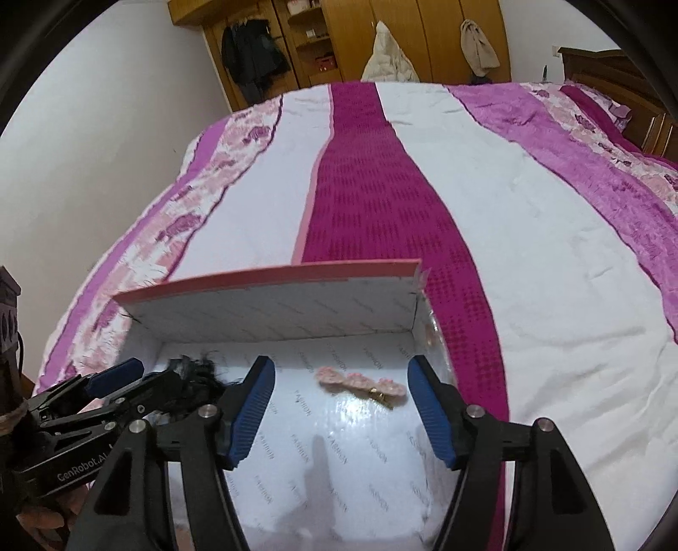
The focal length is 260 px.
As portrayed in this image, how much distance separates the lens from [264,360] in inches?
4.22

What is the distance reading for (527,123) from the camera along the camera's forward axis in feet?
1.814

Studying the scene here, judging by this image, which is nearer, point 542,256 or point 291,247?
point 542,256

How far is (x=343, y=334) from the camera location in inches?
8.13

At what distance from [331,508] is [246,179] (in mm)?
596

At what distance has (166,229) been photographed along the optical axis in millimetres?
443

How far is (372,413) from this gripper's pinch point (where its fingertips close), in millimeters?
60

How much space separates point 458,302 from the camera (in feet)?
0.661

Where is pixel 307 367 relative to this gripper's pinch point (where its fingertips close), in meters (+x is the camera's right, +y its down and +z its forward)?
(-0.026, 0.021, 0.067)

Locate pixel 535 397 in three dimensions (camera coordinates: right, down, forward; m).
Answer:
(0.136, 0.072, 0.132)

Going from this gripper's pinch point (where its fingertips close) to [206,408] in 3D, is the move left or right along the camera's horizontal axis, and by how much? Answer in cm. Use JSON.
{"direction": "left", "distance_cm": 4.5}

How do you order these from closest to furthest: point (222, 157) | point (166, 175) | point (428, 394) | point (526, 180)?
point (428, 394), point (526, 180), point (222, 157), point (166, 175)

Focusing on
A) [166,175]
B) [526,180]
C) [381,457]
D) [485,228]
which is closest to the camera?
[381,457]

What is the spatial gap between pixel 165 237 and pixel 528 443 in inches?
21.70

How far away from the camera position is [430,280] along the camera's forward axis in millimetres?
224

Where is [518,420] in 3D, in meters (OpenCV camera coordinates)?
(0.119, 0.084, 0.128)

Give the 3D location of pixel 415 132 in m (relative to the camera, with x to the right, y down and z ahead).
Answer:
(0.194, -0.415, 0.554)

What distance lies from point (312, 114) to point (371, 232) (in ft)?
2.485

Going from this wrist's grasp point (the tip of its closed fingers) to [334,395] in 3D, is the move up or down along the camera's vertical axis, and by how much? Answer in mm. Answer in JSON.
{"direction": "down", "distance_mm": 36}

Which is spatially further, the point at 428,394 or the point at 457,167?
the point at 457,167

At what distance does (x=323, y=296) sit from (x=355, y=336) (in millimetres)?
57

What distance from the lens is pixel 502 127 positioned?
1.796 ft

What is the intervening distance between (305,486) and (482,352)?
0.515 ft

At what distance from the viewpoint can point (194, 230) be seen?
397 mm

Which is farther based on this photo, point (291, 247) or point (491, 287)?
point (291, 247)

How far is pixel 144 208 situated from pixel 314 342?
1.953 meters

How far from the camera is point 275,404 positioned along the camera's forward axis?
180 mm
